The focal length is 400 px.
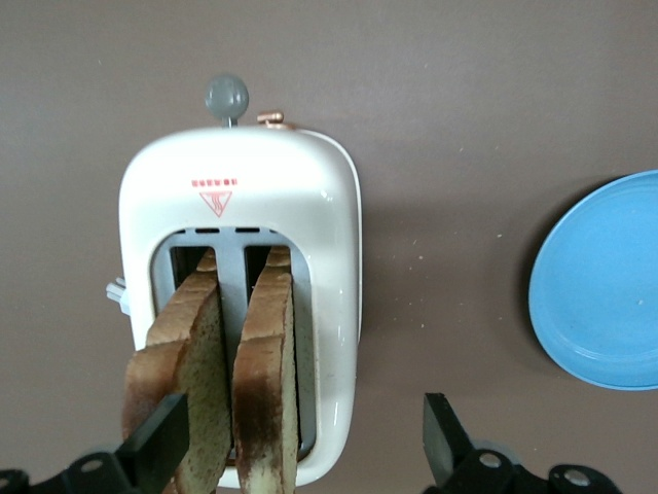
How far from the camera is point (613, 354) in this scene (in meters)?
0.371

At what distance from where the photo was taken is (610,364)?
14.58 inches

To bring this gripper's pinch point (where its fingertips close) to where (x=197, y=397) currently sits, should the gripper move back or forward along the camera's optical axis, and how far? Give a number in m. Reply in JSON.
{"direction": "forward", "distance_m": 0.024}

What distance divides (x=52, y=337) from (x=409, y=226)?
0.387 metres

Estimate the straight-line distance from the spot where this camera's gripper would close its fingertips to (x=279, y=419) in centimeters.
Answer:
1.4

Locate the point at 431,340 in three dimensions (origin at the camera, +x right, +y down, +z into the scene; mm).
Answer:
(97, 87, 389)

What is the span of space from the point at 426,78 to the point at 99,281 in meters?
0.364

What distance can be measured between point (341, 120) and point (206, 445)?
0.265 m

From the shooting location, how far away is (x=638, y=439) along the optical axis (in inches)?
15.72

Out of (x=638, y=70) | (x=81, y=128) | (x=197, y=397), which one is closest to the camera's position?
(x=197, y=397)

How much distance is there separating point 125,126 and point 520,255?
0.377 metres

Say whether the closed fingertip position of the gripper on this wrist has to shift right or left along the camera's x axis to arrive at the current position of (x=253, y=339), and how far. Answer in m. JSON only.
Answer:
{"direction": "left", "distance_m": 0.023}

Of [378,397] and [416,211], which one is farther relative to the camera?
[378,397]

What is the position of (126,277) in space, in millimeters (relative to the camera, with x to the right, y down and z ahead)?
(-115, 14, 221)

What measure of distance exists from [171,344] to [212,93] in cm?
12.9

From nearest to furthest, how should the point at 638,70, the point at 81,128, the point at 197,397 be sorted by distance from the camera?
the point at 197,397 < the point at 638,70 < the point at 81,128

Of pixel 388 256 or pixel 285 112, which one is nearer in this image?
pixel 285 112

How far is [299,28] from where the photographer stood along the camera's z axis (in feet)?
1.076

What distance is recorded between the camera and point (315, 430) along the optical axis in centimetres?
23.7

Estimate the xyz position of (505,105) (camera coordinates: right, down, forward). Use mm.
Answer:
(145, -122, 332)

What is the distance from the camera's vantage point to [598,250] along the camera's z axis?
0.349 m

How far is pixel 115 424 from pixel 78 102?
0.338 m

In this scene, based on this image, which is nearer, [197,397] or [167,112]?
[197,397]

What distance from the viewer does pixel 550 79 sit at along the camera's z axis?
0.325 m

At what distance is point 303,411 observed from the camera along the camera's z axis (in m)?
0.233

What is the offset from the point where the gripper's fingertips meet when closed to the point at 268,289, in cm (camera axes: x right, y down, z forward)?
(-2.2, -4.3, 3.8)

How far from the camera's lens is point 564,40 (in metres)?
0.317
